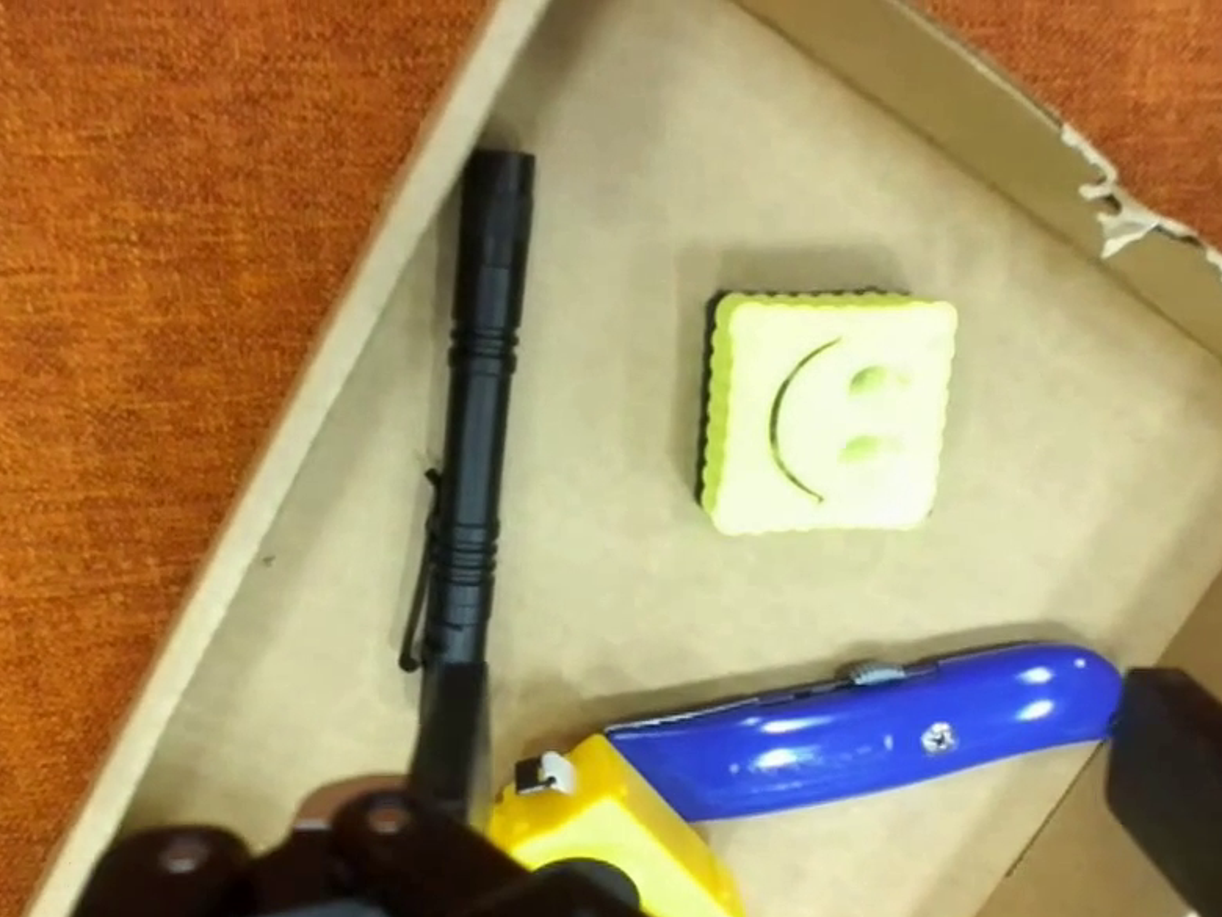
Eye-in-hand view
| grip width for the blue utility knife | 1.3 inches. |
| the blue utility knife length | 4.9 inches. |
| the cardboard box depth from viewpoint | 11.9 inches. |
